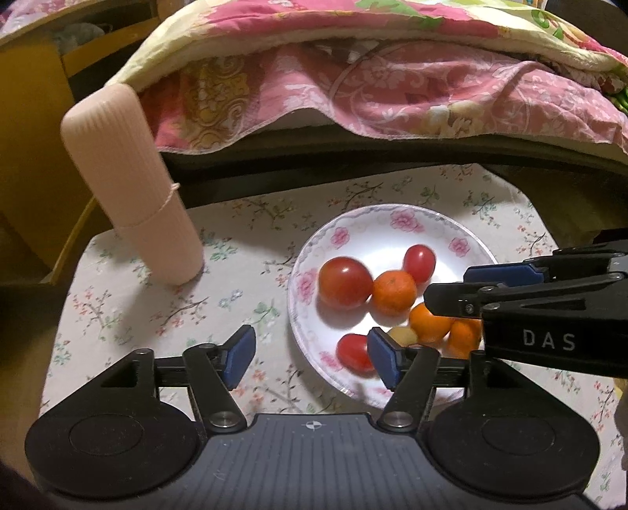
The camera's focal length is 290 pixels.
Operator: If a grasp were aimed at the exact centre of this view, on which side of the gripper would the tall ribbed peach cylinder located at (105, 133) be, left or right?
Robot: left
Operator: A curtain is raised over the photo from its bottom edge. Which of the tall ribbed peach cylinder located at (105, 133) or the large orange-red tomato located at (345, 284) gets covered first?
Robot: the large orange-red tomato
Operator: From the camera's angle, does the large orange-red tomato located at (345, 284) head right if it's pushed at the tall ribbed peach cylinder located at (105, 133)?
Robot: no
